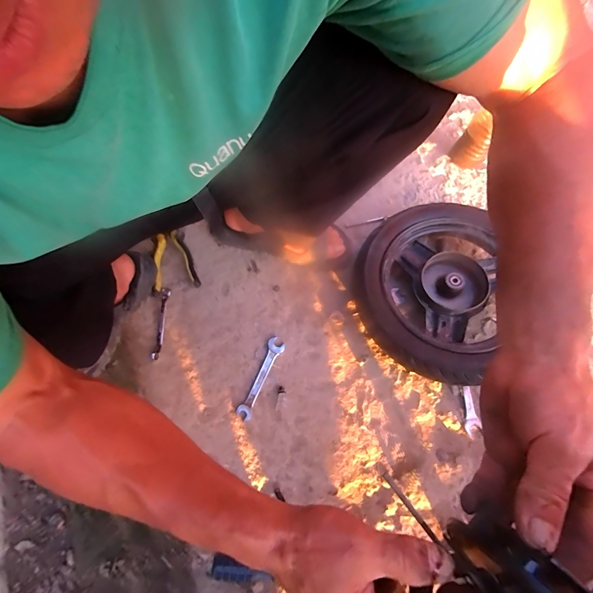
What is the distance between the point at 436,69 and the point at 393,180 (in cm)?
56.7

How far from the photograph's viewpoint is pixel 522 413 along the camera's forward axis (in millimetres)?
206

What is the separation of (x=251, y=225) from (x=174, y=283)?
19.6 cm

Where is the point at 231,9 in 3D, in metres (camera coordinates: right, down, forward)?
(-0.036, -0.161, 0.171)

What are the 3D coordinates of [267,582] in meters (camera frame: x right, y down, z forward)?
(-0.043, 0.424, 0.455)

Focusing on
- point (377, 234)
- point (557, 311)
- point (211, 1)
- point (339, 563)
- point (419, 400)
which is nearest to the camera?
point (211, 1)

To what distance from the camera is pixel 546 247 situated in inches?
9.21

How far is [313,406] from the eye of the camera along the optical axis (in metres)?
0.546

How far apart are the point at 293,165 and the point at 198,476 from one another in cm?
41.6

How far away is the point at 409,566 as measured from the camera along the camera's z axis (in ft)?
0.632

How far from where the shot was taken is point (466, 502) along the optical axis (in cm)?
24.3

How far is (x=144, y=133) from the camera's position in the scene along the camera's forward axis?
212mm

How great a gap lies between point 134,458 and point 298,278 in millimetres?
446

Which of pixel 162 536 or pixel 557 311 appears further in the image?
pixel 162 536

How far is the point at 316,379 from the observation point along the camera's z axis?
0.561 metres

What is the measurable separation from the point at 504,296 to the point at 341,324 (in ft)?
1.199

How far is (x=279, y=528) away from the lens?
228mm

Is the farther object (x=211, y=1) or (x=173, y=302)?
(x=173, y=302)

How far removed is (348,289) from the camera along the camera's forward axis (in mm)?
632

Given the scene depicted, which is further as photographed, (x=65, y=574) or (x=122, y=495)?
(x=65, y=574)

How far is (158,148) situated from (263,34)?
10.4cm

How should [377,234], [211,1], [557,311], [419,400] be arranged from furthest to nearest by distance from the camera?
[377,234] → [419,400] → [557,311] → [211,1]

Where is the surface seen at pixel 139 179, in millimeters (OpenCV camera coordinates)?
(-125, -93, 243)
